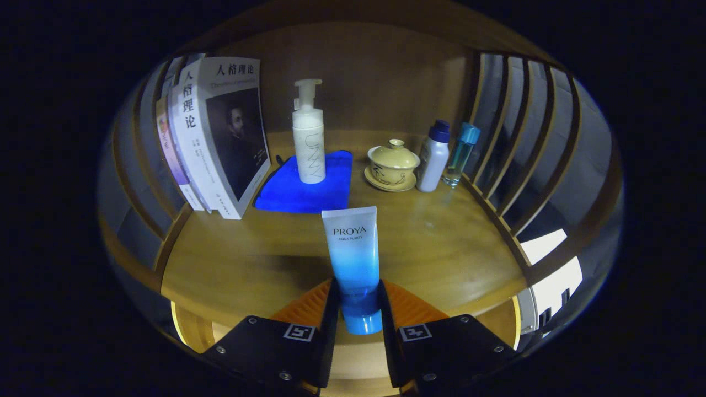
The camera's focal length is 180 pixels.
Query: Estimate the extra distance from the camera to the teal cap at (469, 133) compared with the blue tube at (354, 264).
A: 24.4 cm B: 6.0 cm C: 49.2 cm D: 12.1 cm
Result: D
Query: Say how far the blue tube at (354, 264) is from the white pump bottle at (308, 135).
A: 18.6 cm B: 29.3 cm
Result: A
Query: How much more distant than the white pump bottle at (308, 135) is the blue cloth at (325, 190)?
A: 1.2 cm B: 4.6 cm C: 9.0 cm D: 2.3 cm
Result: B
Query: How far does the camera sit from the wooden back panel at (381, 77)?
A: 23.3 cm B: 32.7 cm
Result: A
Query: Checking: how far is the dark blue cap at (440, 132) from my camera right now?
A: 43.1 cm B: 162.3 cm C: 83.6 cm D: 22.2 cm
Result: D
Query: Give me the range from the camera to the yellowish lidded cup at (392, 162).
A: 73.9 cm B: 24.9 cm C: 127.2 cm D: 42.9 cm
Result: B
